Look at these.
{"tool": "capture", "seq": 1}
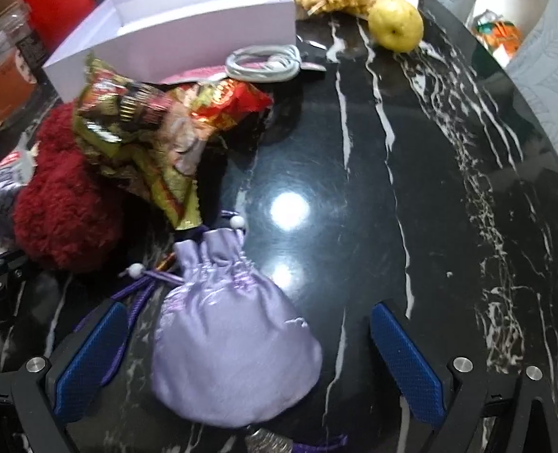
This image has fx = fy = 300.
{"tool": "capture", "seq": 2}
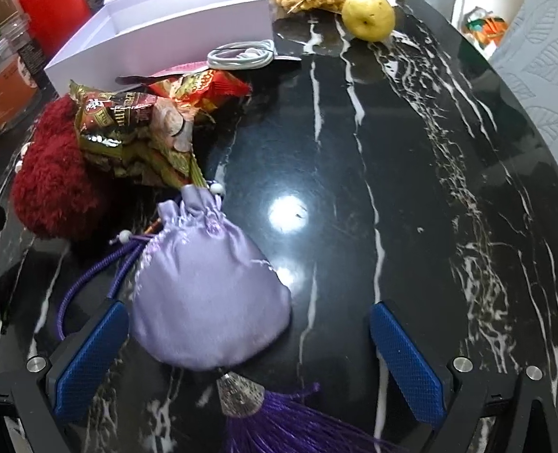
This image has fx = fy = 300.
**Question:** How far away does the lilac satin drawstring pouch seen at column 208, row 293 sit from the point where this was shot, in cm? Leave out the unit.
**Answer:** 9.9

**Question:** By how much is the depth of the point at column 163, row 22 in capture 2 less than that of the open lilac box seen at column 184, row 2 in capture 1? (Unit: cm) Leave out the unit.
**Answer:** 12.4

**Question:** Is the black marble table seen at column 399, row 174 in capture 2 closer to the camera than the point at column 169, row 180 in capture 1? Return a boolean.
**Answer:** False

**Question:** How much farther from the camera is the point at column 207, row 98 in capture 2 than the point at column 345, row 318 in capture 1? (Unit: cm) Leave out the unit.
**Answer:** 4.8

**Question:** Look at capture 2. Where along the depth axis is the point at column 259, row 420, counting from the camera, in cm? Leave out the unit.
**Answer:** 9.4

